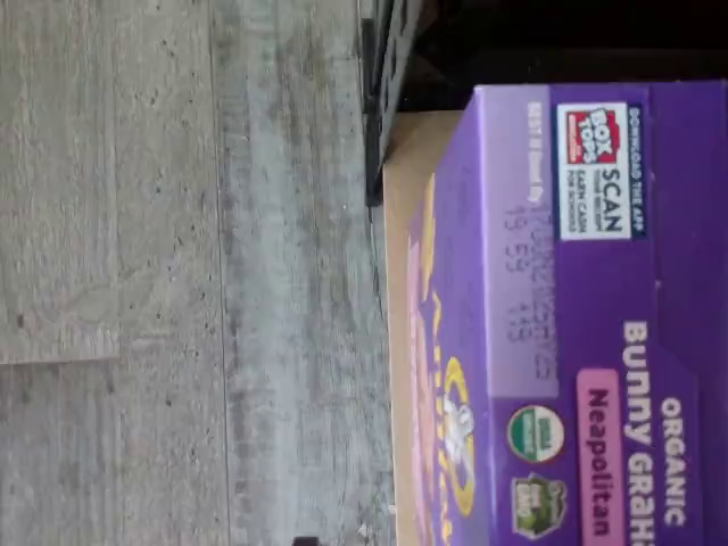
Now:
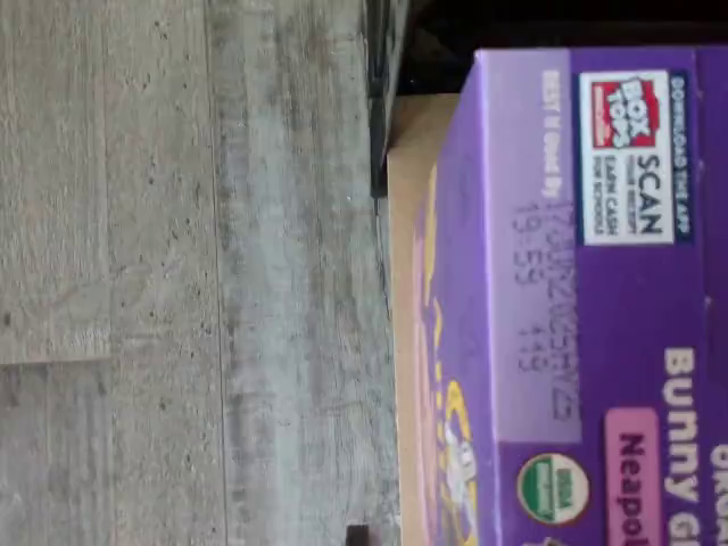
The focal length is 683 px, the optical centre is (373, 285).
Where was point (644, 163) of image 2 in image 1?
[607, 175]
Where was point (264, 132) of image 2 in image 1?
[265, 145]
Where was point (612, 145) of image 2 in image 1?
[582, 161]
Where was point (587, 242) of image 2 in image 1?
[563, 238]
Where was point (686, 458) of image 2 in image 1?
[641, 409]
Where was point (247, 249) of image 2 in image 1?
[249, 255]
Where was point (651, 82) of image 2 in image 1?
[613, 112]
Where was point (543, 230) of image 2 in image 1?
[528, 228]
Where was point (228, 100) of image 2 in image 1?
[231, 115]
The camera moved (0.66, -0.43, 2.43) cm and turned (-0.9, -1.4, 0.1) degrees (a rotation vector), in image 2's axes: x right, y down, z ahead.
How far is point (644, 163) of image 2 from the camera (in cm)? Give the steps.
Match in image 1: (607, 175)
Lens distortion: small
With the camera's turn undone = (607, 175) rotated by (0.9, 1.4, -0.1) degrees = (626, 163)
Parallax in x = 626 - 644 = -18 px
Pixels from centre = 626 - 373 = 253 px
Depth = (focal length * move right - pixels from centre * move ahead) / parallax = (683 * 0.66 - 253 * 2.43) / (-18) = (450.78 - 614.79) / (-18) = -164.01 / (-18) = 9.1 cm
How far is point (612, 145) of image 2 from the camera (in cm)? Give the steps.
Match in image 1: (582, 161)
Lens distortion: small
With the camera's turn undone = (582, 161) rotated by (0.9, 1.4, -0.1) degrees = (601, 148)
Parallax in x = 601 - 612 = -11 px
Pixels from centre = 601 - 373 = 228 px
Depth = (focal length * move right - pixels from centre * move ahead) / parallax = (683 * 0.66 - 228 * 2.43) / (-11) = (450.78 - 554.04) / (-11) = -103.26 / (-11) = 9.4 cm
